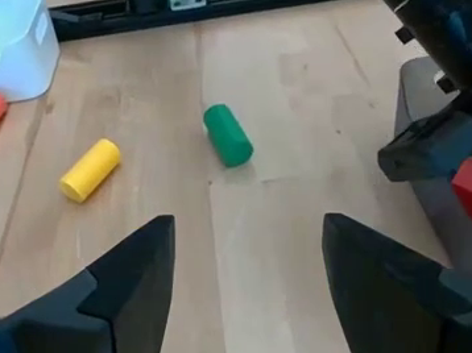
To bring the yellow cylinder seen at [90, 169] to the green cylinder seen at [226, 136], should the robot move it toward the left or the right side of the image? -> Right.
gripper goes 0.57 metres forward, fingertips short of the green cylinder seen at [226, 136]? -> No.
